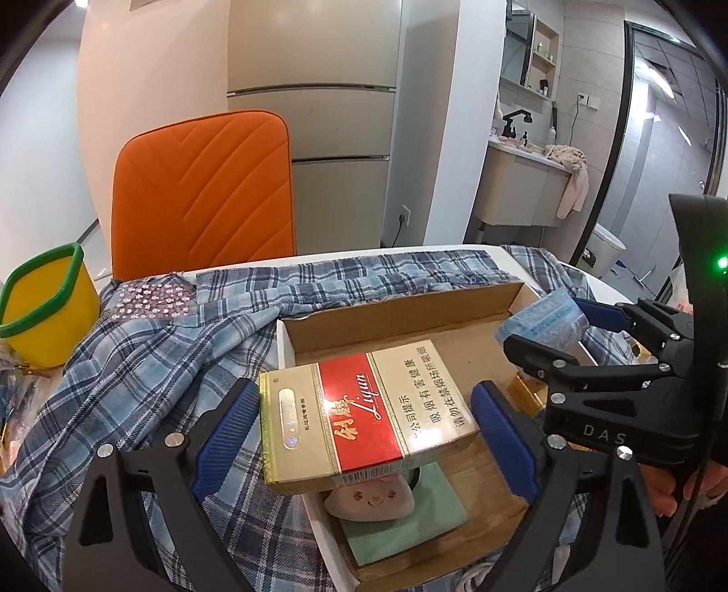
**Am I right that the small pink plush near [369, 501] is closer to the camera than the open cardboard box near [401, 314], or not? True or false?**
true

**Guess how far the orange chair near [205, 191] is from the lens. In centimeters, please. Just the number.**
33.4

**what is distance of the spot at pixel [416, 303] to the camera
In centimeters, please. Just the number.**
22.7

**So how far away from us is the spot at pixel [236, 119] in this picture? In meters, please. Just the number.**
0.294

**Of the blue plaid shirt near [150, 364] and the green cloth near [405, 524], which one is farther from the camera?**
blue plaid shirt

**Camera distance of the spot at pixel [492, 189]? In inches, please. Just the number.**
46.4

